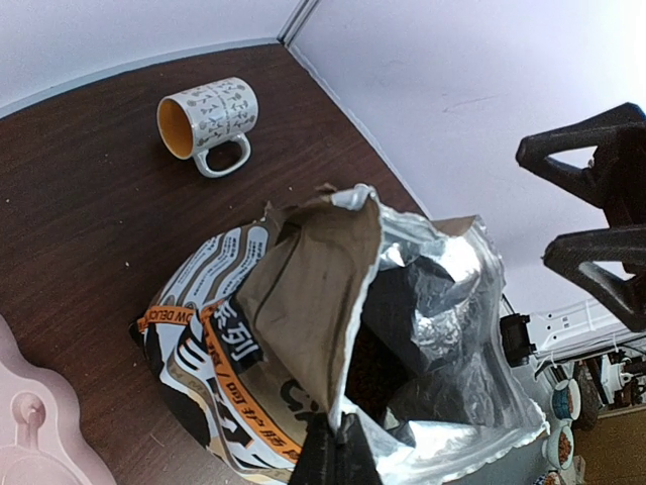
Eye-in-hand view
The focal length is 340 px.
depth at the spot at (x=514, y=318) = 49.0 centimeters
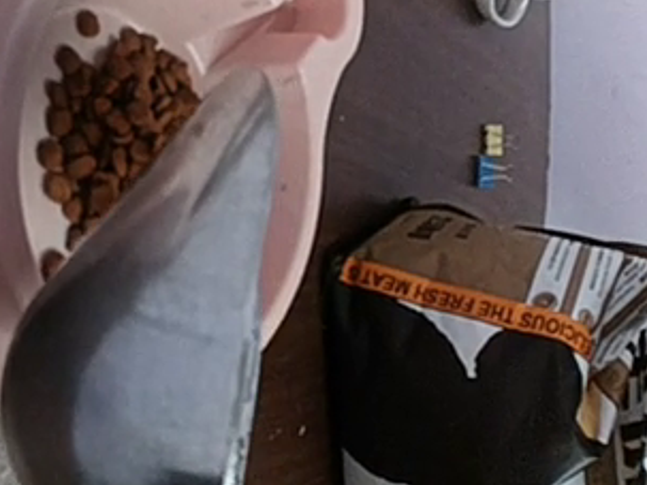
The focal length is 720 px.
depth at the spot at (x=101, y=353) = 7.7 centimeters
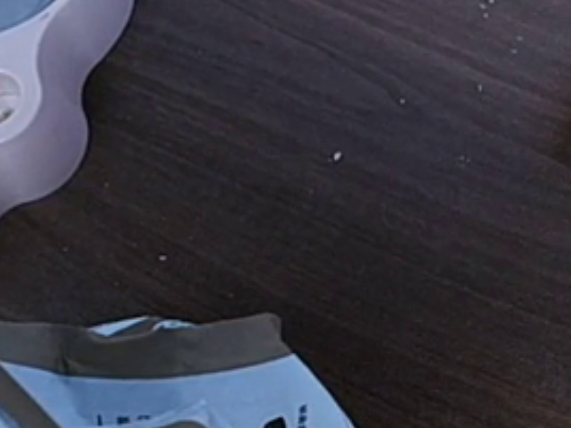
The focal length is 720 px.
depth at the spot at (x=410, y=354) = 37.0 centimeters
